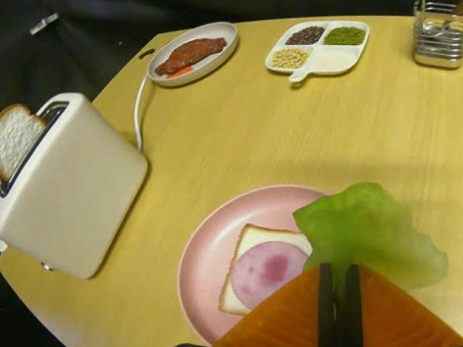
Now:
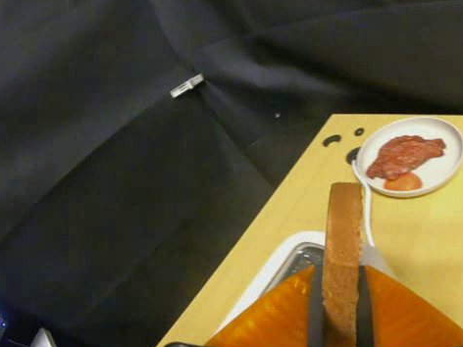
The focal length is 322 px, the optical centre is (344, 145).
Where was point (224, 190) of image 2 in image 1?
hidden
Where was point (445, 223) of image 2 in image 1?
[200, 105]
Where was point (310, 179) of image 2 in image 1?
[122, 89]
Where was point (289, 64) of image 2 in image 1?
out of view
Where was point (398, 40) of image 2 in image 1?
out of view
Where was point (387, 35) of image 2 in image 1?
out of view
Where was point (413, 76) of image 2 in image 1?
out of view
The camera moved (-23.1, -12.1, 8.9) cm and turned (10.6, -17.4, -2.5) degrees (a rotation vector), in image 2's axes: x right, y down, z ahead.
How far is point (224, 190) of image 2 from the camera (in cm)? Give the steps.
Match in image 1: hidden, so can't triangulate
Depth by eye ≈ 92.6 cm
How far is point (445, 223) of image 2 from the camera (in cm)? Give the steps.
Match in image 1: (200, 105)
Lens distortion: too large to triangulate
Depth by eye ≈ 45.6 cm
